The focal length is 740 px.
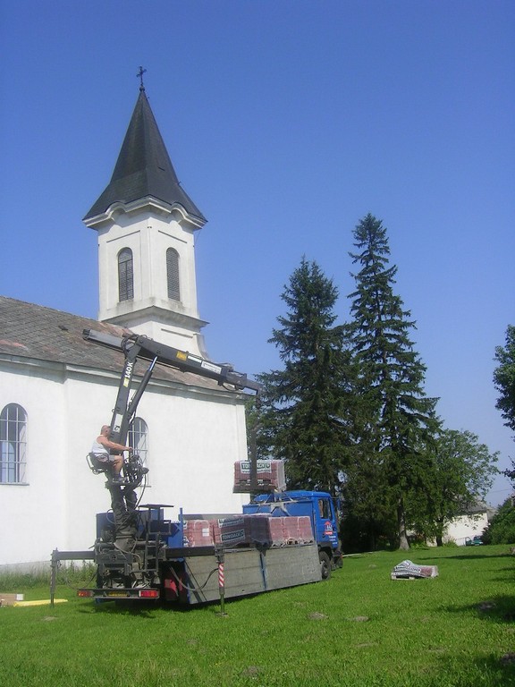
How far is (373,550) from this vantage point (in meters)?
44.1

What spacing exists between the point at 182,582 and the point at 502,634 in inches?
274

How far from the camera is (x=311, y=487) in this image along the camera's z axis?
37.5 m

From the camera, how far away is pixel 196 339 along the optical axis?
37.0 m

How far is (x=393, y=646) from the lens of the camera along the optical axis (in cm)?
926

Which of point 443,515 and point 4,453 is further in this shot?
point 443,515

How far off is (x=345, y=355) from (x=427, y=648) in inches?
1206

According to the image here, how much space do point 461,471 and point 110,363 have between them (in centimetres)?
5453

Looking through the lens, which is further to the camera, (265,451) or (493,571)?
(265,451)

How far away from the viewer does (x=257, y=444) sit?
39.5 meters

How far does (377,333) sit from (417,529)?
1767cm

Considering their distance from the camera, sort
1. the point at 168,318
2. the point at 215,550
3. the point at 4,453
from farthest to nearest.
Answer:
the point at 168,318
the point at 4,453
the point at 215,550

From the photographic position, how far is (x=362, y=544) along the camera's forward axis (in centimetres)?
4472

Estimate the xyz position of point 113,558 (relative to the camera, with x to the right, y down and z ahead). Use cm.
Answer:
(-282, 420, 1437)

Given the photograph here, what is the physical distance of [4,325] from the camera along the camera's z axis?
26.2 m

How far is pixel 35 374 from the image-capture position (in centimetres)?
2462

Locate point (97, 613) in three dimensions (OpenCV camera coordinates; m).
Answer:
(-3.19, 5.38, 14.69)

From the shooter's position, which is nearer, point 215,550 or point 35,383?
point 215,550

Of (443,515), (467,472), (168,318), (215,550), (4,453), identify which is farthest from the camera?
(467,472)

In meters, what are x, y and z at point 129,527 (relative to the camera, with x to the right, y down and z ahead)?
(-2.60, 3.72, 14.89)

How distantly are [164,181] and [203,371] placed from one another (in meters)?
21.8

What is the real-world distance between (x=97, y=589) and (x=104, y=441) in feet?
9.48

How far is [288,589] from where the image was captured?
17969 mm
